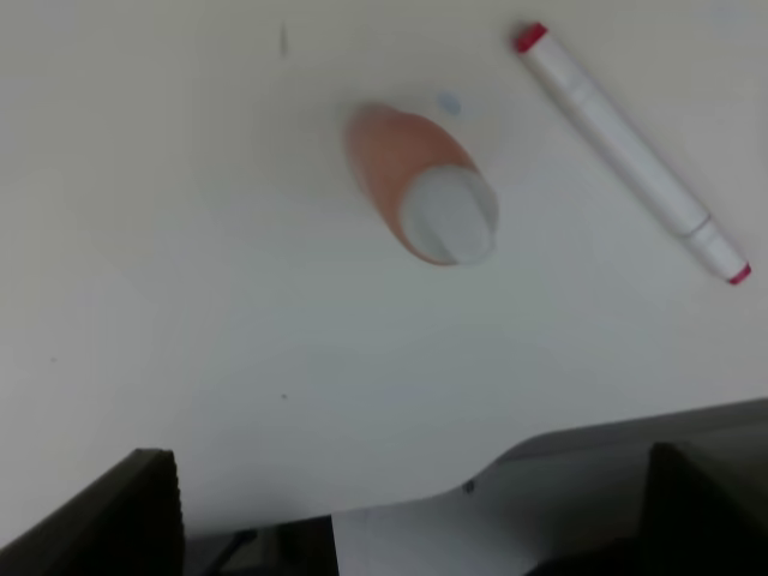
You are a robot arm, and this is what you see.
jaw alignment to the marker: right by 8.8 cm and up by 1.8 cm
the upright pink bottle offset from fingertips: right by 1.0 cm, up by 0.4 cm and forward by 15.3 cm
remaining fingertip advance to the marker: 17.1 cm
